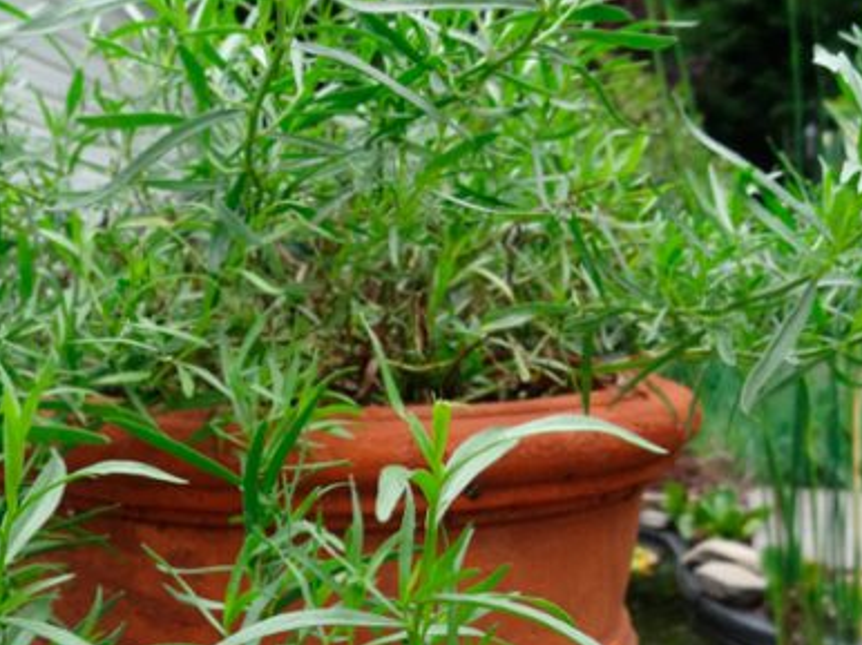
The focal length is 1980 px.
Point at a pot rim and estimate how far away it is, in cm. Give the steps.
Pixel: (391, 445)
Opposite edges: (70, 489), (695, 431)
Size in pixels = √((695 - 70)² + (489 - 431)²) = 628 px
Physical size ≈ 29.6 cm
Depth = focal length · physical size / size in pixels = 1980 · 29.6 / 628 = 93.3 cm
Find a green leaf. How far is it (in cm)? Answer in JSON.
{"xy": [115, 3], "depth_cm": 78.0}
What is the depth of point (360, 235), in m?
0.942
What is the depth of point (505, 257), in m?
1.005
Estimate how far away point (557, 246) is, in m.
0.996
